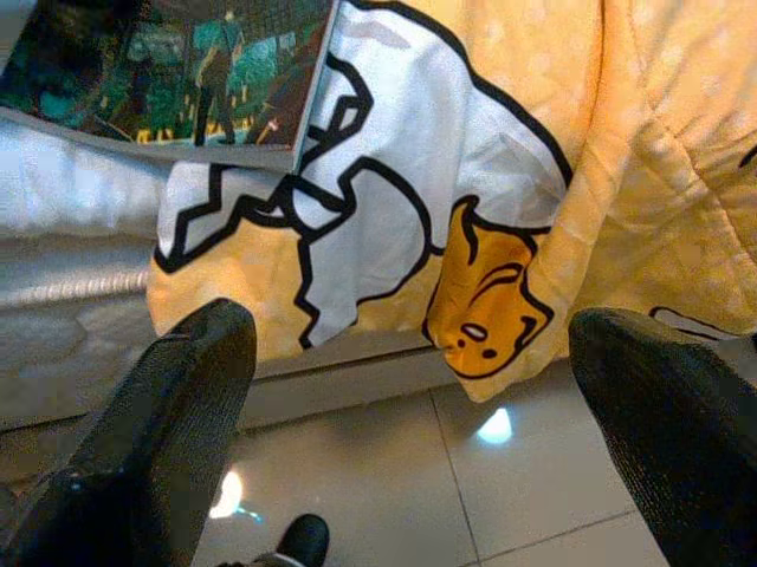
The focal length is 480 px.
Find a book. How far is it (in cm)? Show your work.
Position in the image: (172, 79)
Edges: (11, 53), (315, 86)
Span in the image = √((315 − 11)² + (86 − 53)²) = 306 px
Physical span ≈ 14.0 cm
Depth = focal length × physical span / span in the image = 480 × 14.0 / 306 = 22.0 cm
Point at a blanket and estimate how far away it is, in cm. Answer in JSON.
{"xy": [522, 162], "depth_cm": 27.0}
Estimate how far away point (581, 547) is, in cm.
70.4
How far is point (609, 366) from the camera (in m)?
0.088
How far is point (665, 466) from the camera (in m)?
0.072
